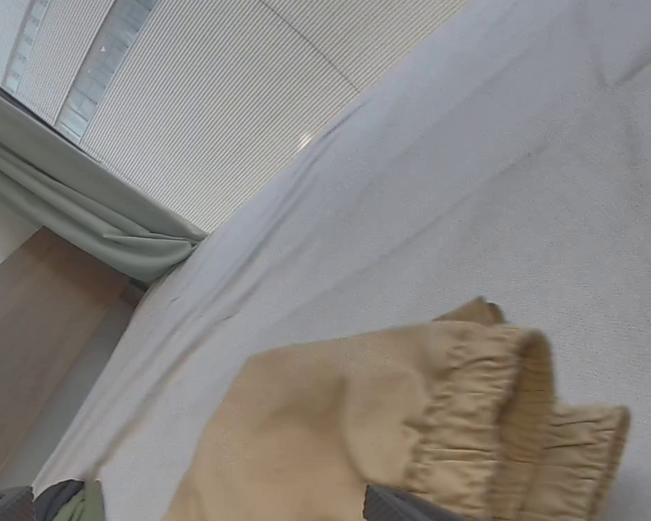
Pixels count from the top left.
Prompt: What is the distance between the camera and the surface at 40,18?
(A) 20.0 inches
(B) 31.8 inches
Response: (B)

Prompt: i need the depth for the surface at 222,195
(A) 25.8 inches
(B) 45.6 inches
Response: (B)

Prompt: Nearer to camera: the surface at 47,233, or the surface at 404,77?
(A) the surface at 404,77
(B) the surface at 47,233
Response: (A)

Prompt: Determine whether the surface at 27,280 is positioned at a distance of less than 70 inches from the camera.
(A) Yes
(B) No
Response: (A)

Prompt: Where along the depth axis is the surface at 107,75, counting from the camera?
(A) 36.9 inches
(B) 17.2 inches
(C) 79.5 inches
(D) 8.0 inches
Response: (A)

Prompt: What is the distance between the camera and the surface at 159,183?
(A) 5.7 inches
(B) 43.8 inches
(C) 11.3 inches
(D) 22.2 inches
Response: (B)

